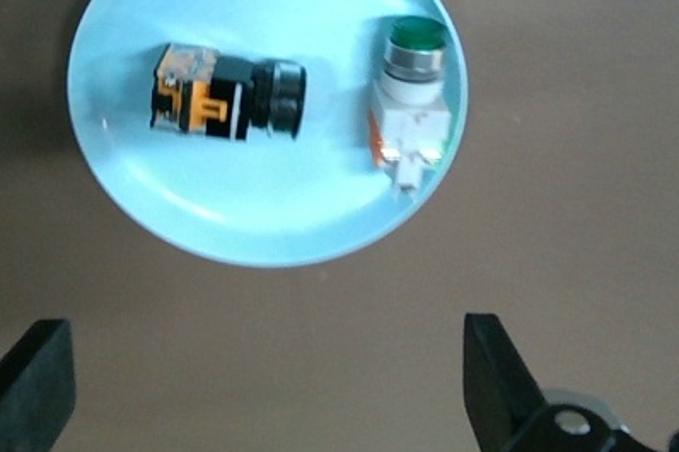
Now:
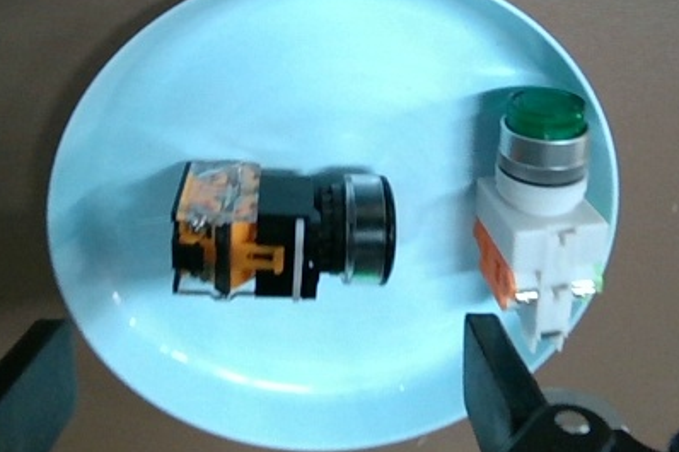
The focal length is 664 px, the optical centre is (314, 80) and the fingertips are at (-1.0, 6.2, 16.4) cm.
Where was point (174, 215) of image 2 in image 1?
[155, 73]
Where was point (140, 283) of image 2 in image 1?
[128, 121]
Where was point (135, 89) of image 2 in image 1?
out of view
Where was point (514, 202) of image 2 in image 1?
[389, 92]
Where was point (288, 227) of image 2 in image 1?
[230, 88]
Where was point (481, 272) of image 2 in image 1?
[370, 147]
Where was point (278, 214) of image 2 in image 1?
[225, 79]
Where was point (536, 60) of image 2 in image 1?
out of view
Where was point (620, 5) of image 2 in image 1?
out of view
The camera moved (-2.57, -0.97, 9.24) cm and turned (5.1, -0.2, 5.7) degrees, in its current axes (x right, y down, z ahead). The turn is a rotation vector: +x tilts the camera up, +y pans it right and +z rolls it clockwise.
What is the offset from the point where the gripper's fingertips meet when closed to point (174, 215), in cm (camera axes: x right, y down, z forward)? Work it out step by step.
In image 1: (155, 73)
Lens distortion: small
With the camera's turn undone = (155, 73) rotated by (-5.1, 0.2, -5.7) degrees = (160, 148)
Parallax in y = 148 - 215 = -67 px
Pixels from centre = 148 - 80 = 68 px
Depth = (focal length * move down - pixels from centre * move ahead) / parallax = (664 * (-0.97) - 68 * 9.24) / (-67) = (-644.08 - 628.32) / (-67) = -1272.4 / (-67) = 19.0 cm
Right of the camera = (x - centre x) * depth / focal length = (174 - 314) * 19.0 / 664 = -4.0 cm
Down from the camera = (y - centre y) * depth / focal length = (215 - 80) * 19.0 / 664 = 3.9 cm
From the fingertips = (right, down, depth) - fingertips = (-4.0, 3.9, 19.0) - (-1.0, 6.2, 16.4) = (-3.0, -2.3, 2.6) cm
Between the fingers? no
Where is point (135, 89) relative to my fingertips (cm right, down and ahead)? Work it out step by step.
In image 1: out of view, so can't triangulate
Estimated depth ~ 20.6 cm
Right of the camera = (x - centre x) * depth / focal length = (135 - 314) * 20.6 / 664 = -5.6 cm
Down from the camera = (y - centre y) * depth / focal length = (89 - 80) * 20.6 / 664 = 0.3 cm
From the fingertips = (right, down, depth) - fingertips = (-5.6, 0.3, 20.6) - (-1.0, 6.2, 16.4) = (-4.6, -5.9, 4.2) cm
Between the fingers? no
